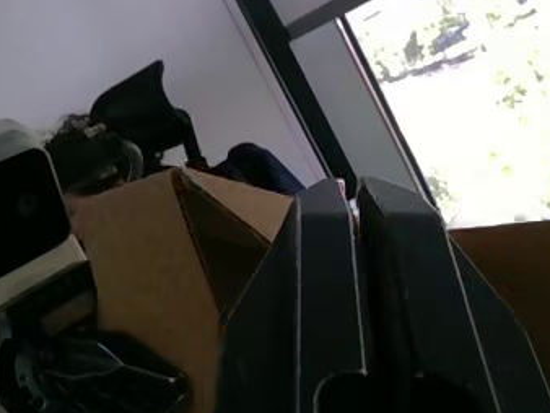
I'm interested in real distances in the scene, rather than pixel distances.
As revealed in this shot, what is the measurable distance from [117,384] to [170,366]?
2.1 centimetres

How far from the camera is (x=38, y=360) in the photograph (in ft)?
0.706

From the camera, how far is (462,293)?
6.8 centimetres

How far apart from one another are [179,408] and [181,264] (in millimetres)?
48

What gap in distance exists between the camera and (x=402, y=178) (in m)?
1.249

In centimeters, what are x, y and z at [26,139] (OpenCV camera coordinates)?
(-8.4, -2.3, 22.2)

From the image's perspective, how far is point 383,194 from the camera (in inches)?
3.40

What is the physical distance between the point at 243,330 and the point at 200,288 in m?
0.072

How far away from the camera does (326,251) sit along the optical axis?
7.6 cm

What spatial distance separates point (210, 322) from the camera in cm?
14.2

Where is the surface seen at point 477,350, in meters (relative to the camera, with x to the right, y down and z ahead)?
(0.021, 0.015, 0.066)

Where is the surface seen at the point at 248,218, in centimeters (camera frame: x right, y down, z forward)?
(-0.5, 0.3, 13.4)

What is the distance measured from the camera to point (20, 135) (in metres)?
0.221

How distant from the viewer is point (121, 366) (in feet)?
0.598

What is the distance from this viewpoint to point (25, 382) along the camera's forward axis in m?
0.223
